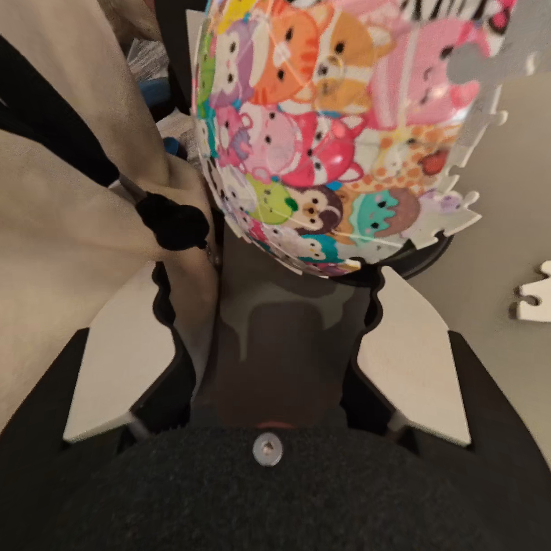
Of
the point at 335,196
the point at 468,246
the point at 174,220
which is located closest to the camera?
the point at 335,196

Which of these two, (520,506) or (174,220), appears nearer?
(520,506)

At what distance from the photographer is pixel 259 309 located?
172 millimetres

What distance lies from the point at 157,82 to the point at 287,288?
357 mm

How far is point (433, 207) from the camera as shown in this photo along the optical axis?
62mm

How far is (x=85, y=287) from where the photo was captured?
0.125 metres

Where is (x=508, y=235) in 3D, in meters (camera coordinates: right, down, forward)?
(0.118, -0.020, 0.127)

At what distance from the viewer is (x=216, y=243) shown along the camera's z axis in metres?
0.213

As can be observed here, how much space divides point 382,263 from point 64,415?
14.5cm

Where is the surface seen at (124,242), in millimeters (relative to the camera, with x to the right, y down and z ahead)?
(-92, -20, 149)

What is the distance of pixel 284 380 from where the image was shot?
0.147 m

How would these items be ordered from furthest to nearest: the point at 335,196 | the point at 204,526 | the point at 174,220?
1. the point at 174,220
2. the point at 335,196
3. the point at 204,526

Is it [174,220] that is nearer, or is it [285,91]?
[285,91]

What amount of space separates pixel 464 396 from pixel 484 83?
0.224 feet

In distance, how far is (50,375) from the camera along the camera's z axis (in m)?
0.064

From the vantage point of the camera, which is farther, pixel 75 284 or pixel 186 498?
pixel 75 284

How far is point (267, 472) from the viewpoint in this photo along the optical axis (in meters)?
0.045

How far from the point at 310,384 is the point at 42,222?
161 mm

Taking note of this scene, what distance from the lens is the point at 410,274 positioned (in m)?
0.138

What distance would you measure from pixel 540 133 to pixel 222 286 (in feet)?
0.697

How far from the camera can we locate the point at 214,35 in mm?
65

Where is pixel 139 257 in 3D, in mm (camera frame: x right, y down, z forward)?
(-86, -11, 154)
